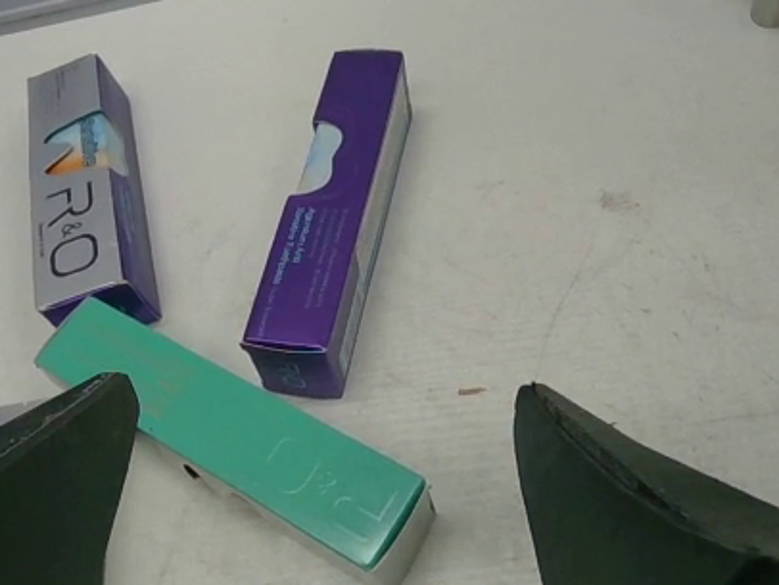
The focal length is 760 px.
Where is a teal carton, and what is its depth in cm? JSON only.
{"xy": [336, 493], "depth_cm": 28.0}
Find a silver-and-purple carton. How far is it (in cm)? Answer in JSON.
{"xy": [89, 208], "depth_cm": 39.8}
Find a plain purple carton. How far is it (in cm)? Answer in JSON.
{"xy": [306, 313], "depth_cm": 32.7}
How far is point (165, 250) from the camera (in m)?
0.43
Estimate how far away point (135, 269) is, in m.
0.39
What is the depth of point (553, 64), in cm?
44.8
